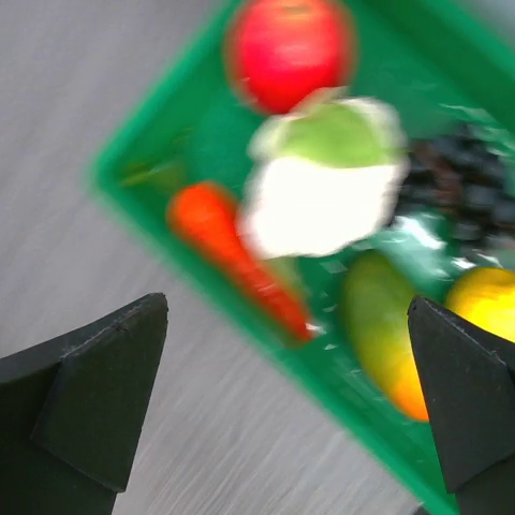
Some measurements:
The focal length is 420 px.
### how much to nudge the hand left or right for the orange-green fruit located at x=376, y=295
That's 57 mm to the right.

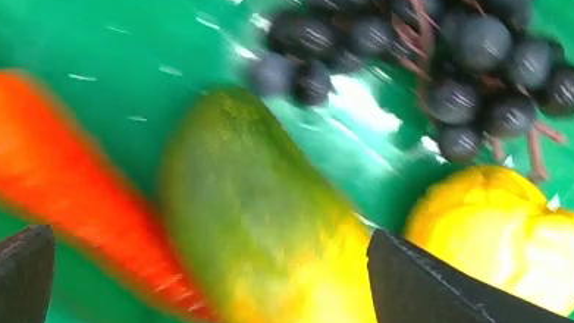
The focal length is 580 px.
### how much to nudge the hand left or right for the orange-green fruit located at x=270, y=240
That's 20 mm to the right.

